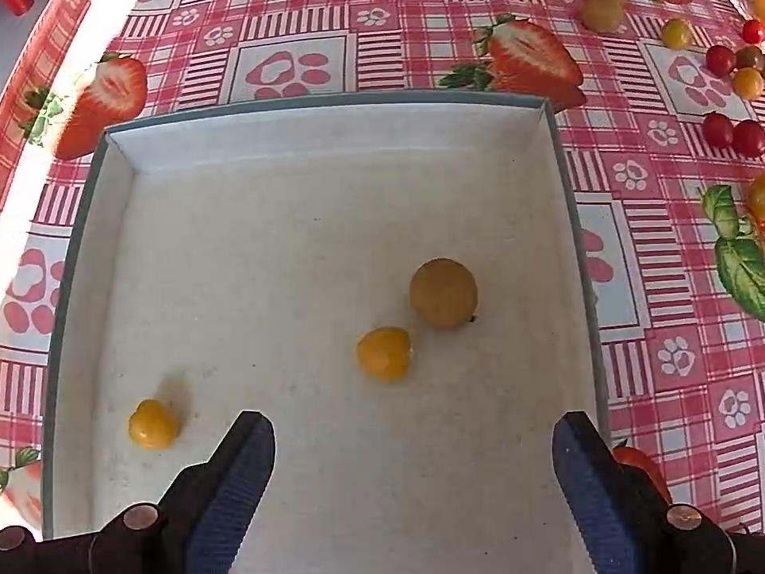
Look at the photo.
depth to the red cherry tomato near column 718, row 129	22.4 cm.
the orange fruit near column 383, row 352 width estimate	2.0 cm.
